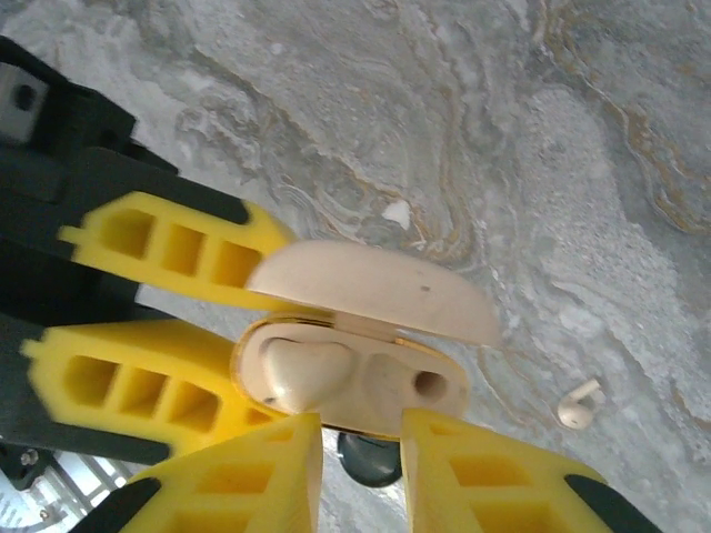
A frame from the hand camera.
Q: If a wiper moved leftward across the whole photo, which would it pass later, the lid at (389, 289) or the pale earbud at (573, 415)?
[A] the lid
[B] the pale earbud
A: A
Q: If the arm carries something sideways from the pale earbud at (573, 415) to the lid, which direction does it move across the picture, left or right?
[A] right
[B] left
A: B
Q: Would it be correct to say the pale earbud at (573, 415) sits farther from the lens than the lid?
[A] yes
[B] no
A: A
